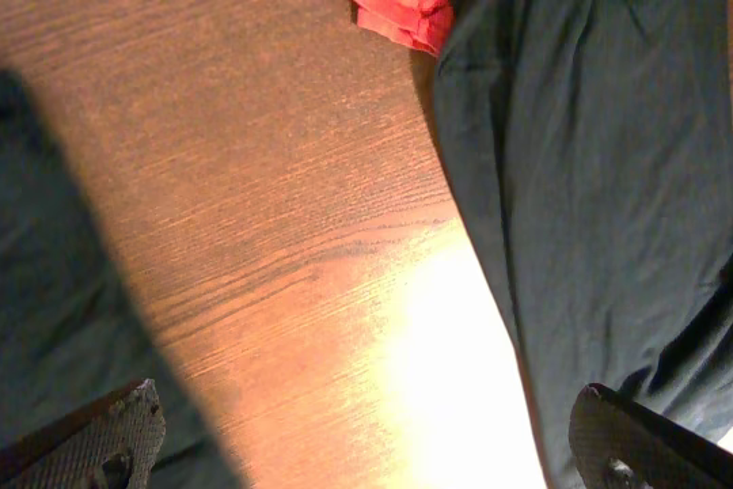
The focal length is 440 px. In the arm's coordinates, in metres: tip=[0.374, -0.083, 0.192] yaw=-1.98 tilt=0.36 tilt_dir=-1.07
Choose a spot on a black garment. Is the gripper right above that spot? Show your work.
Black garment: at (645, 303)
Where the gripper would land: (296, 252)
Gap right in the picture ≈ 0.264 m
Gap up in the picture ≈ -0.046 m
Picture right, in the arm's axes = (cos(yaw), sin(yaw)) = (cos(-1.98), sin(-1.98)) = (-0.398, -0.917)
Picture up, in the arm's axes = (-sin(yaw), cos(yaw)) = (0.917, -0.398)
Move = gap right × picture right + gap up × picture up = 0.264 × (-0.398, -0.917) + (-0.046) × (0.917, -0.398) = (-0.147, -0.224) m
New position = tip + move = (0.374, -0.083) + (-0.147, -0.224) = (0.227, -0.307) m
Distance to move = √((-0.147)² + (-0.224)²) = 0.268 m
Lined up (within 0.02 m)? 0.268 ≥ 0.02, so no
